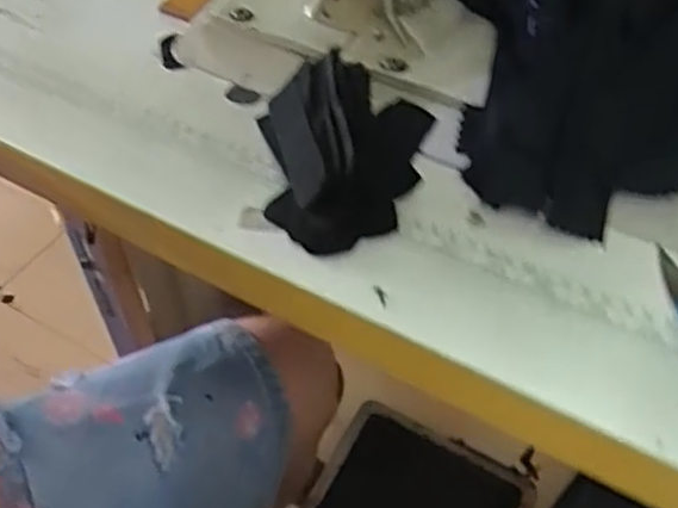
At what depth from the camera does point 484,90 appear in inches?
17.18

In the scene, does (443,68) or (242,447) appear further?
(242,447)

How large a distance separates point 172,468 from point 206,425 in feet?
0.125

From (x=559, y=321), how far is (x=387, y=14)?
0.206 metres

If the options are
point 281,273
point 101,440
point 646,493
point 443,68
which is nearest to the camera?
point 646,493

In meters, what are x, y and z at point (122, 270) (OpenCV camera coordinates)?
(-0.222, 0.016, 0.768)

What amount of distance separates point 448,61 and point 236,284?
0.182 m

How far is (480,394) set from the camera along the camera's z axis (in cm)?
33.9

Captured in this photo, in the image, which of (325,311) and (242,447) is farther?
(242,447)

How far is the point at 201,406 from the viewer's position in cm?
53.0

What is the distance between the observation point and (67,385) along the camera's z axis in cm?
53.0

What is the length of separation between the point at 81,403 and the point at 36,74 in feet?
0.720

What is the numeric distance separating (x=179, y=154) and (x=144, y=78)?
8.0cm

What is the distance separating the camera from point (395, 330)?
34.7 centimetres

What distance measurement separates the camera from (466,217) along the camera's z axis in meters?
0.393

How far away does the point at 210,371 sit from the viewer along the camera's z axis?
21.49 inches

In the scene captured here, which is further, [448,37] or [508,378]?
[448,37]

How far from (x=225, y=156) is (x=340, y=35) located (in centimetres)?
11.0

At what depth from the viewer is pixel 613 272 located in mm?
369

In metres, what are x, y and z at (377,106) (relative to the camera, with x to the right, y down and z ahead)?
(0.022, -0.086, 0.440)

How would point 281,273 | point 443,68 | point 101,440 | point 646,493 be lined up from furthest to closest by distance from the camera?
point 101,440, point 443,68, point 281,273, point 646,493

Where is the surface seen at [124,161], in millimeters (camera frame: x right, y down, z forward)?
(-118, -51, 412)

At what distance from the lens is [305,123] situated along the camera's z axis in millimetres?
394
